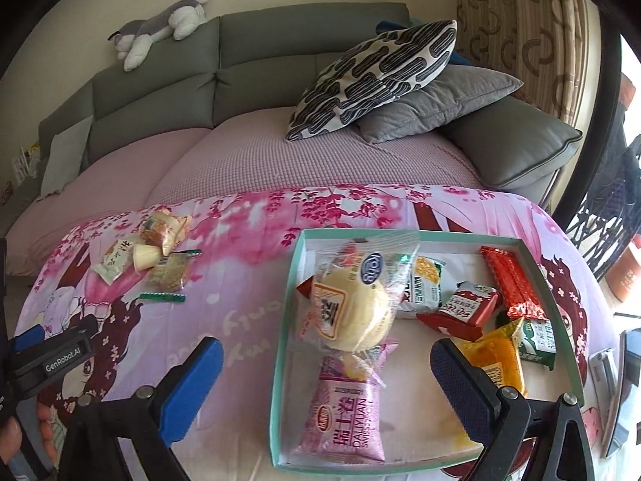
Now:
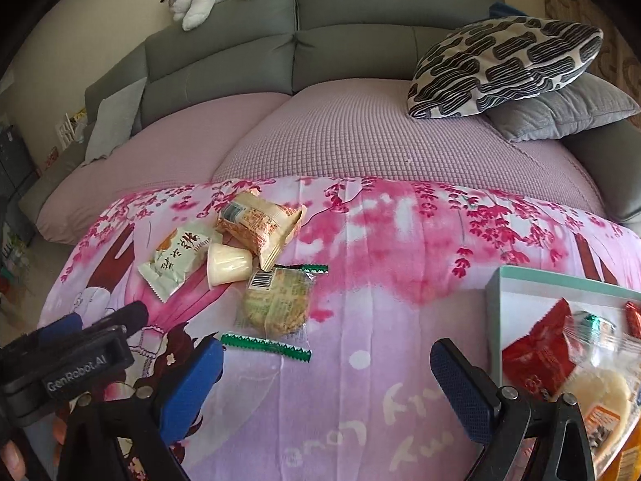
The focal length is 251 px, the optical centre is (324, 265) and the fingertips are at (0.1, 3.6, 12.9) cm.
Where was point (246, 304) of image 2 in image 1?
[153, 275]
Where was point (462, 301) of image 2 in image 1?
[284, 260]
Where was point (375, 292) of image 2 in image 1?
[228, 261]
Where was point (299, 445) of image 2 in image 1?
[176, 352]
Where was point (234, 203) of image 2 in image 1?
[150, 218]
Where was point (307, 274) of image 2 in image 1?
[188, 255]
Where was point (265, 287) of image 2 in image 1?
[163, 264]
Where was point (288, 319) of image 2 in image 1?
[173, 279]
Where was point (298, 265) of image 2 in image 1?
[184, 251]
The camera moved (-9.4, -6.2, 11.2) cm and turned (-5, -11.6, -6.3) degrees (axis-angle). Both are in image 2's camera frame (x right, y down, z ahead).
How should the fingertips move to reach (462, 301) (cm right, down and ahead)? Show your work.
In image 1: (284, 260)
Lens distortion: too large to triangulate
Depth by eye ≈ 17.6 cm
Right of the camera ≈ 10.8 cm
Down from the camera ≈ 2.8 cm
Offset = (right, down, depth) - fingertips = (10.8, 2.8, 17.6) - (0.1, 3.6, 12.9) = (10.7, -0.8, 4.7) cm
If I closed now, would that point be between the fingertips? no
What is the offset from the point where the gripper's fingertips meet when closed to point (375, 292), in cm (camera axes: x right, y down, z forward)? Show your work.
In image 1: (228, 261)
Lens distortion: too large to triangulate
Depth by eye ≈ 19.0 cm
Right of the camera = (x - centre x) * depth / focal length = (375 - 324) * 19.0 / 251 = 3.9 cm
Down from the camera = (y - centre y) * depth / focal length = (292 - 265) * 19.0 / 251 = 2.0 cm
Offset = (right, down, depth) - fingertips = (3.9, 2.0, 19.0) - (0.1, 3.6, 12.9) = (3.8, -1.6, 6.1) cm
If I closed now, would that point be between the fingertips? no
